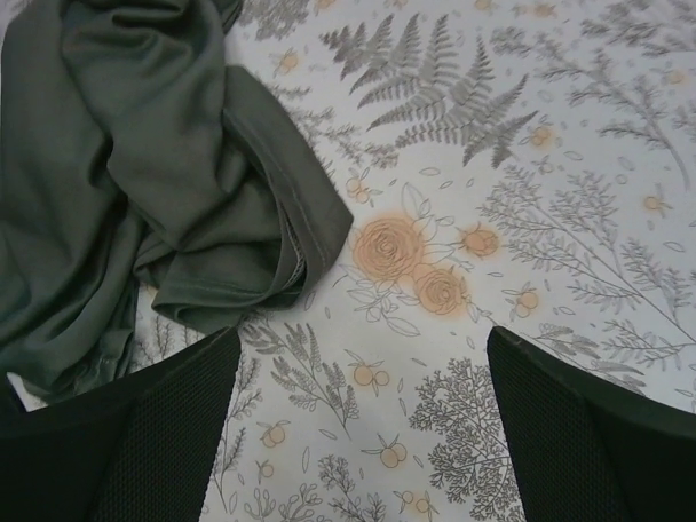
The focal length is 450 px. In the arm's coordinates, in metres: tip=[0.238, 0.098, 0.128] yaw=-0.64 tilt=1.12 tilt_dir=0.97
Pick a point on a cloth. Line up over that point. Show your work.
Cloth: pixel (156, 165)
Going straight down, the gripper lands at: (379, 362)
Error right in the picture ≈ -0.117 m
Error up in the picture ≈ 0.101 m
Picture right, in the arm's axes = (cos(yaw), sin(yaw)) = (cos(-0.64), sin(-0.64)) = (0.802, -0.597)
Picture up, in the arm's axes = (-sin(yaw), cos(yaw)) = (0.597, 0.802)
Move = error right * picture right + error up * picture up = -0.117 * (0.802, -0.597) + 0.101 * (0.597, 0.802) = (-0.034, 0.151) m
Target = tip + move = (0.238, 0.098) + (-0.034, 0.151) = (0.204, 0.249) m
Length of the move = sqrt((-0.034)^2 + 0.151^2) = 0.155 m
Lined up already (within 0.02 m)? 0.155 >= 0.02, so no
